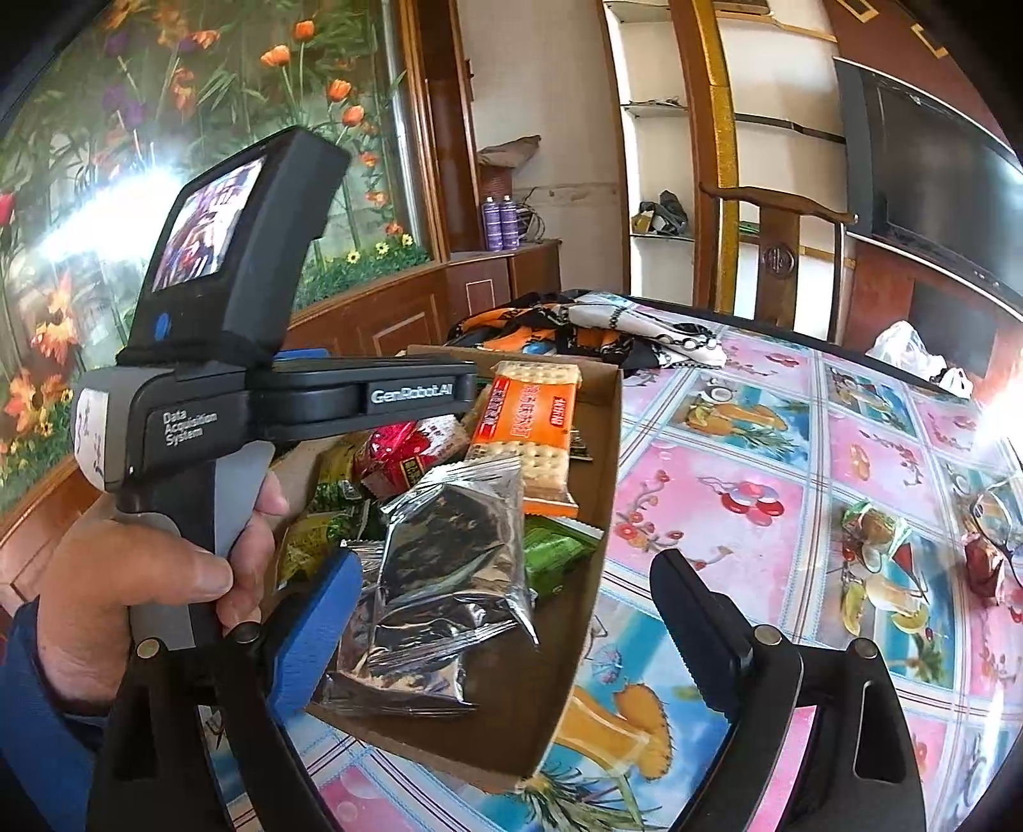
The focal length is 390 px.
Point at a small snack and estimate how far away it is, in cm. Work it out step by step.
Location: (531, 406)
Edge pixels: (473, 437), (570, 439)
Span in the image = √((570 − 473)² + (439 − 437)²) = 97 px
Real span ≈ 5.5 cm
Depth = focal length × real span / span in the image = 390 × 5.5 / 97 = 22.1 cm
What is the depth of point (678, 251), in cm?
125.6
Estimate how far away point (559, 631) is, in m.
0.170
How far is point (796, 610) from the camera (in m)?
0.152
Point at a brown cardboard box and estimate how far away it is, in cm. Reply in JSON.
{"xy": [495, 746], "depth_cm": 12.7}
